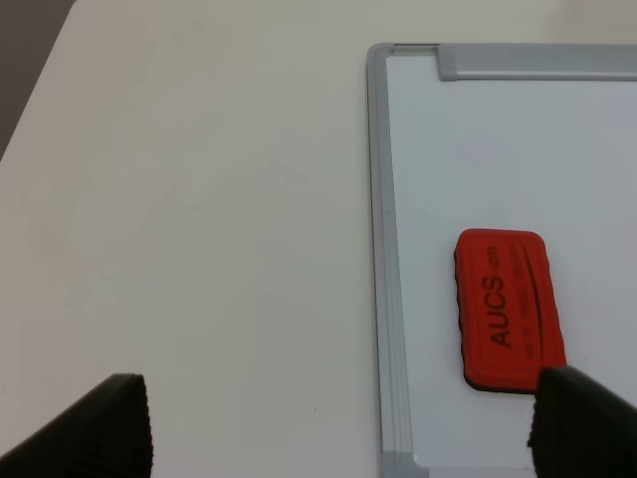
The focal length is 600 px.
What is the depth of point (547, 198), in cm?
46.0
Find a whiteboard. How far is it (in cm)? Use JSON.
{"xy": [438, 159], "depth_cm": 48.3}
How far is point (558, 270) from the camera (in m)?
0.422
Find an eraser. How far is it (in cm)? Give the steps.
Pixel: (510, 312)
Edges: (459, 315), (555, 307)
Apparent size = sqrt((555 - 459)^2 + (315 - 307)^2) = 96 px
True size: about 5.7 cm
Depth = focal length * true size / apparent size = 600 * 5.7 / 96 = 35.6 cm
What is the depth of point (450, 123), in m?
0.507
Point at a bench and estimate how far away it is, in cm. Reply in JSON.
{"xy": [188, 219], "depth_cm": 44.9}
